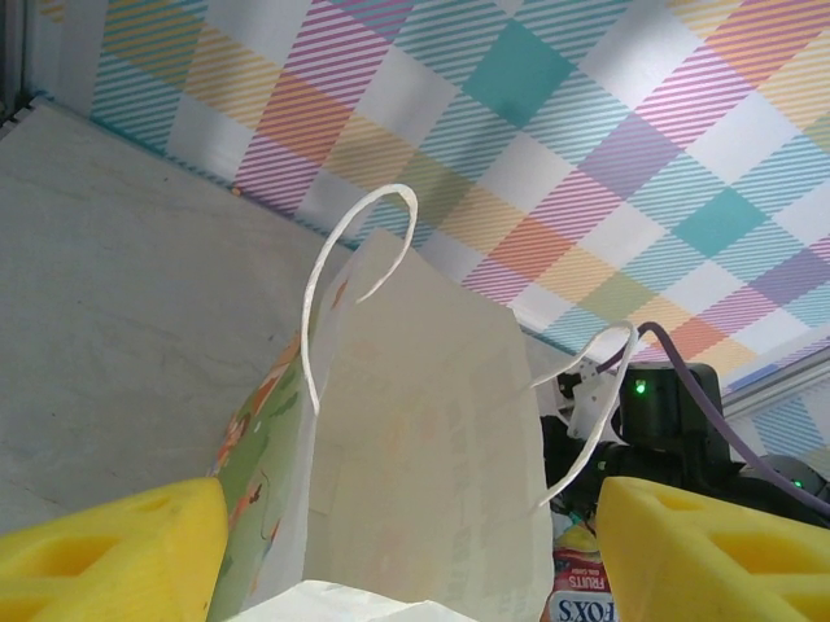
How far is the paper bag seen at (429,454) from where the fingertips are in centimeters? Just the number.
29.3
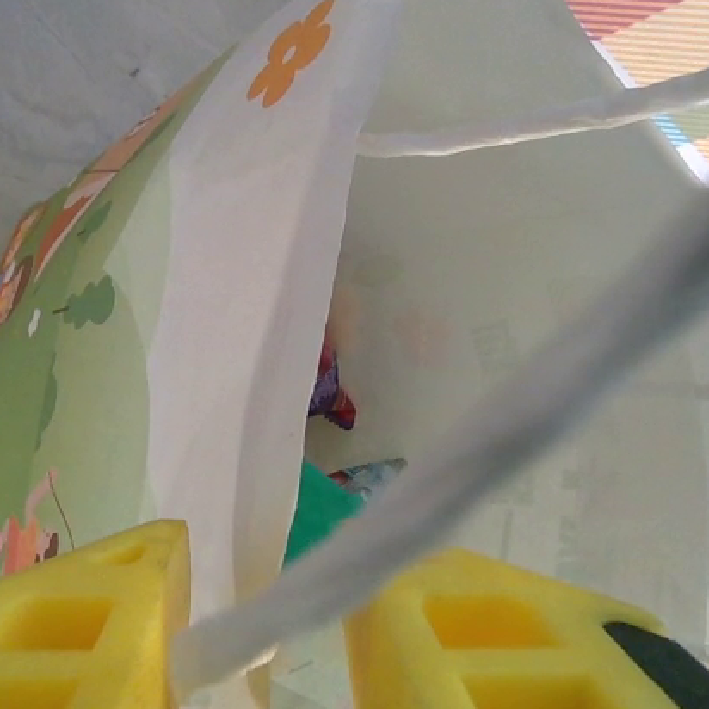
How far is the purple packet seen at (331,393) from where the fingertips are in centimeters? Just the number.
21.2
